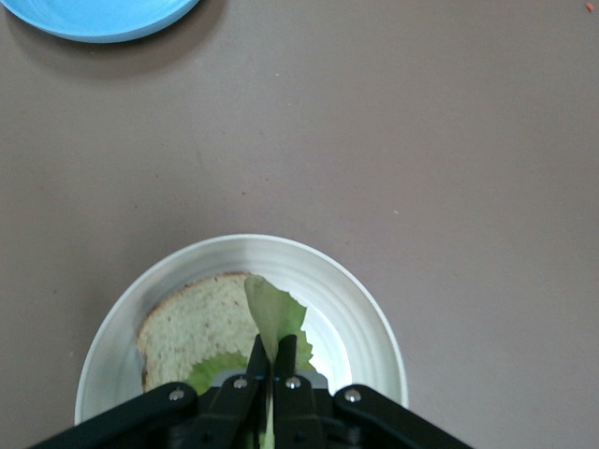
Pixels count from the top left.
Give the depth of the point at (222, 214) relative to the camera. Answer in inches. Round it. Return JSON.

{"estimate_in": 11}

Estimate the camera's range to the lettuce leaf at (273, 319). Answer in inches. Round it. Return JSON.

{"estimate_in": 6}

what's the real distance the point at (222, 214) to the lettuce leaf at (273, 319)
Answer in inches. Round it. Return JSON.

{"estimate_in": 6}

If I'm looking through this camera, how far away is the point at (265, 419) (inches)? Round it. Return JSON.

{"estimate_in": 5}

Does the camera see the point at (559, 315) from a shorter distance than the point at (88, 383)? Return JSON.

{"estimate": false}

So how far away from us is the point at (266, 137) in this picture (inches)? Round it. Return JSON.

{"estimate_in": 12}

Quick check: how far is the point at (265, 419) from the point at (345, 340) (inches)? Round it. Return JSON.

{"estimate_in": 5}

